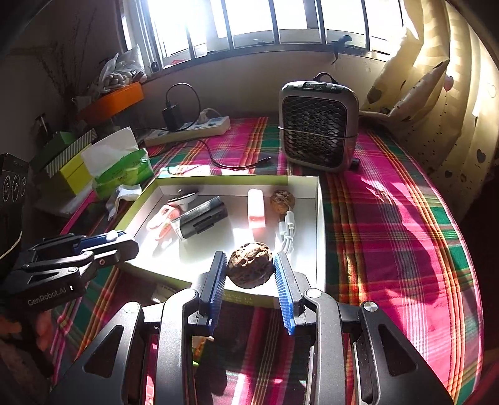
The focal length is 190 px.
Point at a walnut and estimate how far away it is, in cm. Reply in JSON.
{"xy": [249, 269], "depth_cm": 10.8}
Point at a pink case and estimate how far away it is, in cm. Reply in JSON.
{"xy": [256, 210], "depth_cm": 21.0}
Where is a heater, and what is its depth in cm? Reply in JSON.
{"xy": [317, 125], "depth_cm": 23.1}
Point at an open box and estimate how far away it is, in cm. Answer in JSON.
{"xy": [321, 218], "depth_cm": 17.9}
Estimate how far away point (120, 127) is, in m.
0.522
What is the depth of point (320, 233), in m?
0.179
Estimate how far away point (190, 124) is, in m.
0.488
